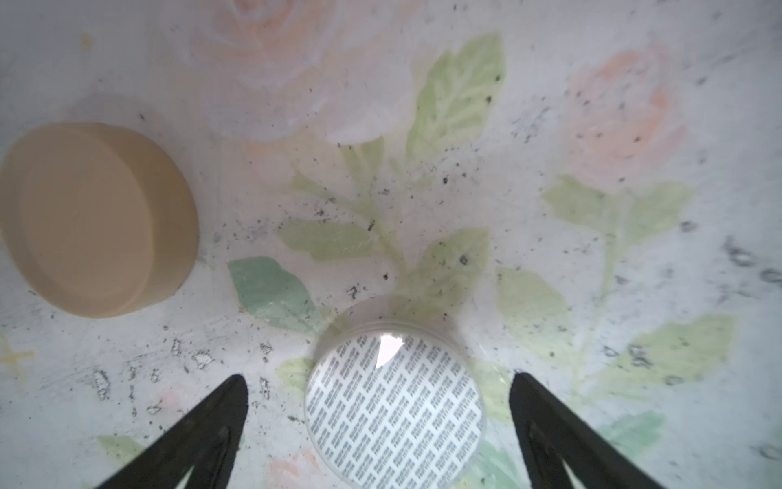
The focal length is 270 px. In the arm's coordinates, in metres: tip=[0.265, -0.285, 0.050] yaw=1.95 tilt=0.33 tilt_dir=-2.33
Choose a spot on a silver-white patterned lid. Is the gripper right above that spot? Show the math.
Silver-white patterned lid: pixel (393, 406)
Going straight down, the gripper lands at: (391, 348)
Offset right in the picture ≈ 0.002 m
Offset up in the picture ≈ -0.029 m
Picture right, in the arm's axes = (cos(yaw), sin(yaw)) = (cos(1.95), sin(1.95)) = (-0.370, 0.929)
Picture up, in the arm's axes = (-sin(yaw), cos(yaw)) = (-0.929, -0.370)
Move = offset right · picture right + offset up · picture up = 0.002 · (-0.370, 0.929) + (-0.029) · (-0.929, -0.370) = (0.026, 0.013) m
Goal = tip + move = (0.265, -0.285) + (0.026, 0.013) = (0.291, -0.272) m
Distance to move = √(0.026² + 0.013²) = 0.029 m
Lined up (within 0.02 m)? 0.029 ≥ 0.02, so no
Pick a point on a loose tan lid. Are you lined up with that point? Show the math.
Loose tan lid: pixel (97, 220)
Going straight down, the gripper lands at: (391, 348)
Offset right in the picture ≈ -0.129 m
Offset up in the picture ≈ 0.052 m
Picture right, in the arm's axes = (cos(yaw), sin(yaw)) = (cos(1.95), sin(1.95)) = (-0.370, 0.929)
Picture up, in the arm's axes = (-sin(yaw), cos(yaw)) = (-0.929, -0.370)
Move = offset right · picture right + offset up · picture up = -0.129 · (-0.370, 0.929) + 0.052 · (-0.929, -0.370) = (-0.001, -0.139) m
Goal = tip + move = (0.265, -0.285) + (-0.001, -0.139) = (0.264, -0.424) m
Distance to move = √((-0.001)² + (-0.139)²) = 0.139 m
Lined up (within 0.02 m)? 0.139 ≥ 0.02, so no
